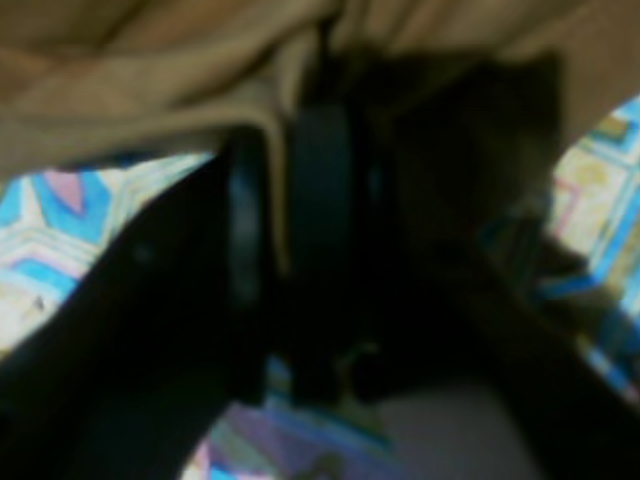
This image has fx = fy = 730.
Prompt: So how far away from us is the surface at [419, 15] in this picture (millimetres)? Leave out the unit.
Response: 116

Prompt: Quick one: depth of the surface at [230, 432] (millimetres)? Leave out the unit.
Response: 168

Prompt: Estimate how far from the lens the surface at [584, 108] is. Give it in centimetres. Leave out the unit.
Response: 12.0

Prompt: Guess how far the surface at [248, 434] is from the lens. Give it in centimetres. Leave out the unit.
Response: 16.7

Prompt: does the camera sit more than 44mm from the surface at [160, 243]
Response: yep

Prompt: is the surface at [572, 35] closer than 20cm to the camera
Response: yep

